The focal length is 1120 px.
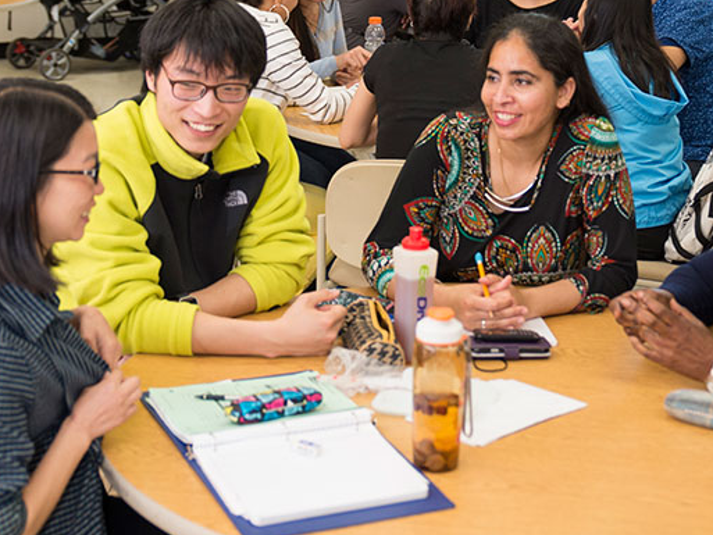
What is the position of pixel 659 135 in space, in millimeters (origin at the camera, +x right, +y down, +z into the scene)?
(923, -402, 3388)

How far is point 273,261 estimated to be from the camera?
225 centimetres

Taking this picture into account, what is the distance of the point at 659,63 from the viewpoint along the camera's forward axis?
3486 mm

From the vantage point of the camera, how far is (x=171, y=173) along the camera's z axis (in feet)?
6.90

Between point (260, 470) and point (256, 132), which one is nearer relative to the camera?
point (260, 470)

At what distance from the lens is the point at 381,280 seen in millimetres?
2231

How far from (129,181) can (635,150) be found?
1.85 meters

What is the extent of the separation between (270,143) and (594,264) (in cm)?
70

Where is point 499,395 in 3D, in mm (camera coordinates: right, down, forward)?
(226, 202, 1774)

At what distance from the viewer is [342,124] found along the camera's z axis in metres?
3.76

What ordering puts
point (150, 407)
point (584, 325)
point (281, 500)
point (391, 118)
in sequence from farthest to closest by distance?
point (391, 118)
point (584, 325)
point (150, 407)
point (281, 500)

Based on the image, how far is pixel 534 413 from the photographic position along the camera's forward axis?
67.5 inches

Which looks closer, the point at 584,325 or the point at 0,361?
the point at 0,361

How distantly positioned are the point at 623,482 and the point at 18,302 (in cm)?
85

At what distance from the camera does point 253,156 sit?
7.30 ft

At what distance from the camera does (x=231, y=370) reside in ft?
6.19

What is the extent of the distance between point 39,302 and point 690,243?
7.17ft

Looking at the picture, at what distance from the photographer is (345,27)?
18.1ft

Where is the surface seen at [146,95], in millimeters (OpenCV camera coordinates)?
(-404, -332, 2182)

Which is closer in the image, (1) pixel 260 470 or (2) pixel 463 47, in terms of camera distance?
(1) pixel 260 470

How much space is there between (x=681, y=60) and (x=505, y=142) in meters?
2.10

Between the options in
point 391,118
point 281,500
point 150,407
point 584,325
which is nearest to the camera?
point 281,500

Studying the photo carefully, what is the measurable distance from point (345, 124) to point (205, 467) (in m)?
2.31
